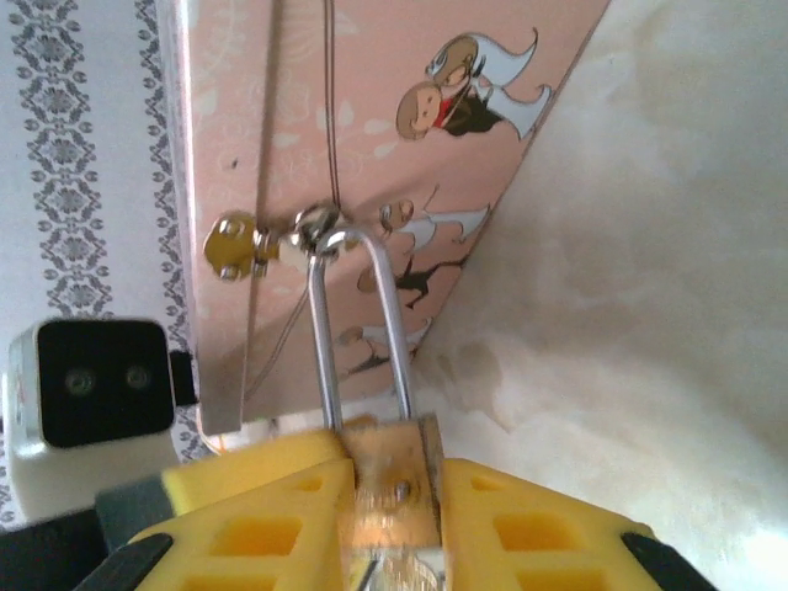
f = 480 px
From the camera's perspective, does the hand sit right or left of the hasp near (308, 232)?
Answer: right
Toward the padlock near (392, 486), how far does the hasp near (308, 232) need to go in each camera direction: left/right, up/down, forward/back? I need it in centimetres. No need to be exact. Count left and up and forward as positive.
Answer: [-2, -5, -2]
